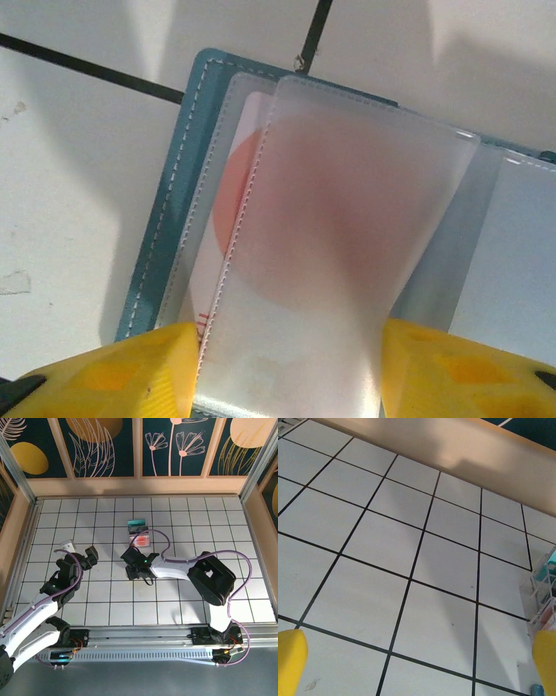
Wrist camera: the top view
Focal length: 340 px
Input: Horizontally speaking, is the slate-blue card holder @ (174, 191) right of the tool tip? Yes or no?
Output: No
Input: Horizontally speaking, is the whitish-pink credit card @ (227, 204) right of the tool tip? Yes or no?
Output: No
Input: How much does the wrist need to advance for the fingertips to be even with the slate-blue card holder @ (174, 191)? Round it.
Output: About 2 centimeters
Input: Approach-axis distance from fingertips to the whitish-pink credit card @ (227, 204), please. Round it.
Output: About 1 centimeter
